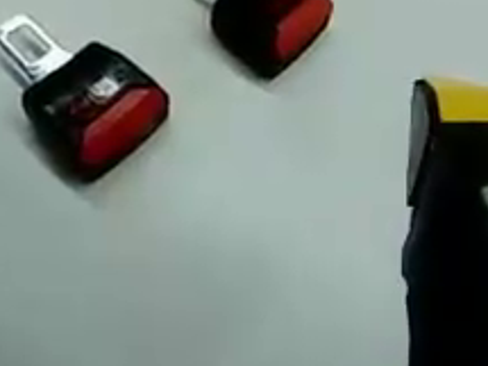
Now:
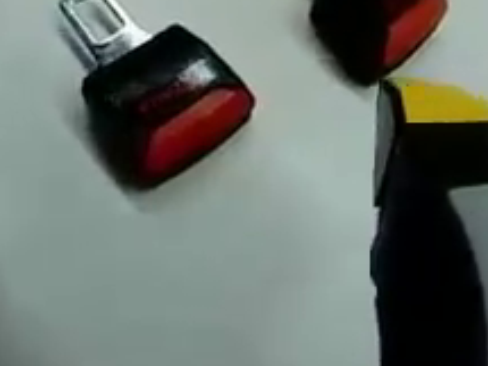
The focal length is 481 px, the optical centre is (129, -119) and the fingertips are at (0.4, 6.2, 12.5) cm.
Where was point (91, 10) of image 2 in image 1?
[22, 39]
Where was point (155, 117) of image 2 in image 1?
[85, 117]
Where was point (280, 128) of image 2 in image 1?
[195, 122]
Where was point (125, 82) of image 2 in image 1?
[58, 93]
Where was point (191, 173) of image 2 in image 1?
[124, 166]
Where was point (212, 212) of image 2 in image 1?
[145, 201]
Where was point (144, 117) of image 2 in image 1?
[75, 119]
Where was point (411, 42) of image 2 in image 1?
[303, 38]
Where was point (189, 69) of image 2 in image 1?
[109, 76]
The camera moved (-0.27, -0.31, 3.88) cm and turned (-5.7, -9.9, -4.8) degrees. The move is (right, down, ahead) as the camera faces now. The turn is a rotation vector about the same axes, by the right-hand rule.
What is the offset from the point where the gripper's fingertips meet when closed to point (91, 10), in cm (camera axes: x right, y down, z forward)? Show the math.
Match in image 1: (22, 39)
Lens distortion: too large to triangulate
Estimated depth ≈ 21.9 cm
Right of the camera = (x - centre x) * depth / focal length = (91 - 129) * 21.9 / 481 = -1.7 cm
Down from the camera = (y - centre y) * depth / focal length = (10 - (-119)) * 21.9 / 481 = 5.9 cm
From the fingertips = (right, down, depth) - fingertips = (-1.7, 5.9, 21.9) - (0.4, 6.2, 12.5) = (-2.1, -0.3, 9.4) cm
Between the fingers? no
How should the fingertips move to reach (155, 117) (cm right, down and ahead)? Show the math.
Match in image 1: (85, 117)
Lens distortion: large, but it mostly cancels out here
Corrected for the turn = (85, 117) rotated by (5.7, 9.9, 4.8) degrees = (152, 59)
Shift in y = 59 - 117 = -58 px
Pixels from centre = 59 - (-119) = 178 px
Depth = (focal length * move down - pixels from centre * move ahead) / shift = (481 * (-0.31) - 178 * 3.88) / (-58) = (-149.11 - 690.64) / (-58) = -839.75 / (-58) = 14.5 cm
Right of the camera ≈ 0.9 cm
Down from the camera ≈ 7.8 cm
From the fingertips = (right, down, depth) - fingertips = (0.9, 7.8, 14.5) - (0.4, 6.2, 12.5) = (0.5, 1.6, 2.0) cm
Between the fingers? no
